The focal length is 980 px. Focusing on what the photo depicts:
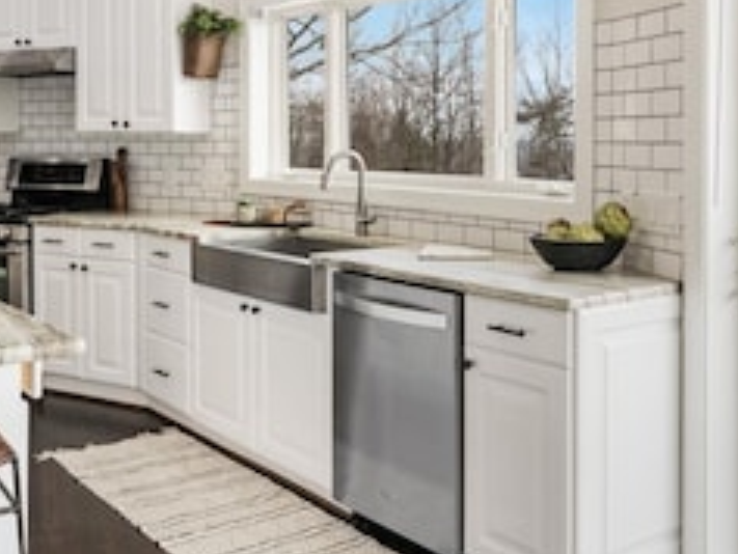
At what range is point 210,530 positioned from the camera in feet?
11.3

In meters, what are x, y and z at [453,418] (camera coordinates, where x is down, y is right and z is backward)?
(0.40, 0.24, -2.98)

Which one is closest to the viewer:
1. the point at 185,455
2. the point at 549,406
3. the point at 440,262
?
the point at 549,406

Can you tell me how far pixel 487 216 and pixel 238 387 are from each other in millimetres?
1211

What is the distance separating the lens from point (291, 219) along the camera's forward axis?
4.52 meters

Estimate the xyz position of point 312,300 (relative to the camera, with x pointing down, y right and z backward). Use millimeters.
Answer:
(71, -200, -3482)

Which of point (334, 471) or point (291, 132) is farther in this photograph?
point (291, 132)

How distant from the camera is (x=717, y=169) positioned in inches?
108

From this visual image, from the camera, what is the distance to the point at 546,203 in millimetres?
3476

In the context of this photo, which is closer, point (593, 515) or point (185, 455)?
point (593, 515)

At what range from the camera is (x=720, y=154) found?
275 cm

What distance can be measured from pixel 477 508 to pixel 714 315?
869mm

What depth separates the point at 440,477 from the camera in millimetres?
3055

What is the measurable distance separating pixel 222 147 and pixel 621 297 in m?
2.80

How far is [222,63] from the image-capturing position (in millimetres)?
4918

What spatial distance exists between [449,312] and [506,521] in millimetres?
593

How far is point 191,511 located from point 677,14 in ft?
7.71

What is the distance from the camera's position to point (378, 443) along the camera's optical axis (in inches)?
129

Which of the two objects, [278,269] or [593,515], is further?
[278,269]

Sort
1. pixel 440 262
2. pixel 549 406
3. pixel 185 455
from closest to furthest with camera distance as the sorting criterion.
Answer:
pixel 549 406, pixel 440 262, pixel 185 455

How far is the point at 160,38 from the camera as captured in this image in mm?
4826

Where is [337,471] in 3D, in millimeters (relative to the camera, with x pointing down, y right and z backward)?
(645, -112, -3468)

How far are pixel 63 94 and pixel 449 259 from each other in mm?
3234
